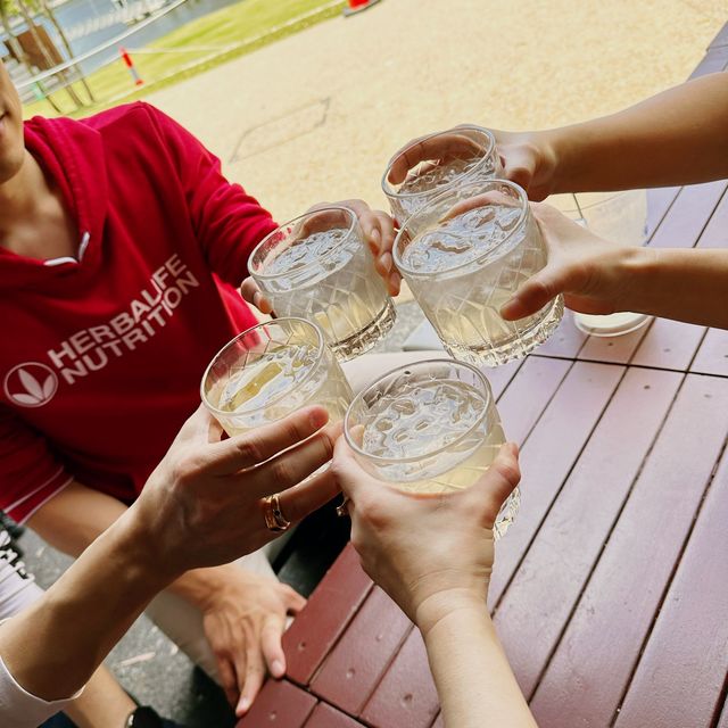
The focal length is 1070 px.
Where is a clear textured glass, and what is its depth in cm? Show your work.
Position in the image: (476, 271)
Endpoints: (455, 189), (501, 362)
Apparent size = √((501 − 455)² + (362 − 189)²) = 179 px
Actual size ≈ 9.3 cm
Depth = focal length × actual size / apparent size = 1070 × 9.3 / 179 = 55.6 cm
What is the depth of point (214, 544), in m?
0.60
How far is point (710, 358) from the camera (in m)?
0.73
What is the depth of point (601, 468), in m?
0.69
